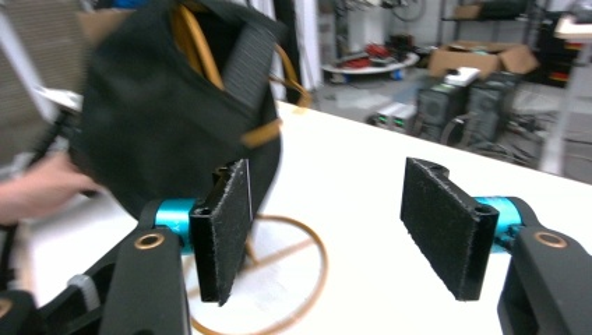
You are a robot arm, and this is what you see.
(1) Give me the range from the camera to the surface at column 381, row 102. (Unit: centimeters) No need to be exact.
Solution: 225 centimeters
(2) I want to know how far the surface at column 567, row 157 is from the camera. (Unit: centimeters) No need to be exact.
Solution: 140 centimeters
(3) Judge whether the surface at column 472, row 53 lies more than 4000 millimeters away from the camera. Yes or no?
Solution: No
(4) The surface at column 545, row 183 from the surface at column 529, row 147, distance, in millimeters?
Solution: 1454 millimeters
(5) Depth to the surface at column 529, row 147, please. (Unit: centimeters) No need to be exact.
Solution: 153 centimeters
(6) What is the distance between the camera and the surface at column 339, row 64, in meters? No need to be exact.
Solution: 2.78 meters
